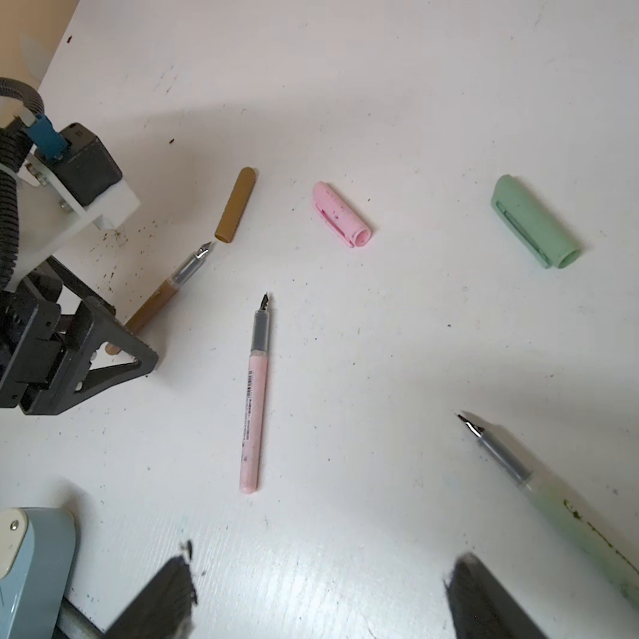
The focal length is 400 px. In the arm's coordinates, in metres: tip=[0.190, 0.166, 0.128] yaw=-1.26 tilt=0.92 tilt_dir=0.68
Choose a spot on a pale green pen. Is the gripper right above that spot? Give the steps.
Pale green pen: at (605, 547)
Going straight down, the gripper lands at: (424, 546)
Error right in the picture ≈ 0.075 m
Error up in the picture ≈ 0.001 m
Picture right, in the arm's axes = (cos(yaw), sin(yaw)) = (cos(-1.26), sin(-1.26)) = (0.306, -0.952)
Picture up, in the arm's axes = (-sin(yaw), cos(yaw)) = (0.952, 0.306)
Move = error right × picture right + error up × picture up = 0.075 × (0.306, -0.952) + 0.001 × (0.952, 0.306) = (0.024, -0.071) m
Target = tip + move = (0.190, 0.166) + (0.024, -0.071) = (0.214, 0.095) m
Length of the move = √(0.024² + (-0.071)²) = 0.075 m
Lined up (within 0.02 m)? 0.075 ≥ 0.02, so no
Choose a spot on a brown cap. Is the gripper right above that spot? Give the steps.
Brown cap: at (236, 205)
Going straight down, the gripper lands at: (424, 546)
Error right in the picture ≈ -0.120 m
Error up in the picture ≈ 0.228 m
Picture right, in the arm's axes = (cos(yaw), sin(yaw)) = (cos(-1.26), sin(-1.26)) = (0.306, -0.952)
Picture up, in the arm's axes = (-sin(yaw), cos(yaw)) = (0.952, 0.306)
Move = error right × picture right + error up × picture up = -0.120 × (0.306, -0.952) + 0.228 × (0.952, 0.306) = (0.180, 0.184) m
Target = tip + move = (0.190, 0.166) + (0.180, 0.184) = (0.370, 0.350) m
Length of the move = √(0.180² + 0.184²) = 0.257 m
Lined up (within 0.02 m)? 0.257 ≥ 0.02, so no
